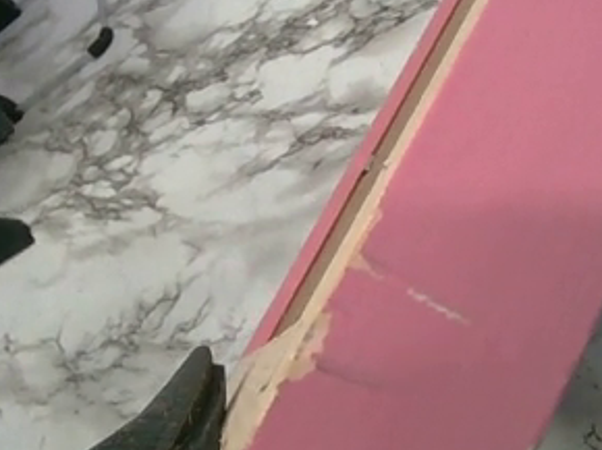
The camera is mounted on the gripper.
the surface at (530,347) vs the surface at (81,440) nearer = surface at (530,347)
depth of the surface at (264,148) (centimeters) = 48
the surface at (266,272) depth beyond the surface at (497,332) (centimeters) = 34
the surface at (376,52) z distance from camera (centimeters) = 46
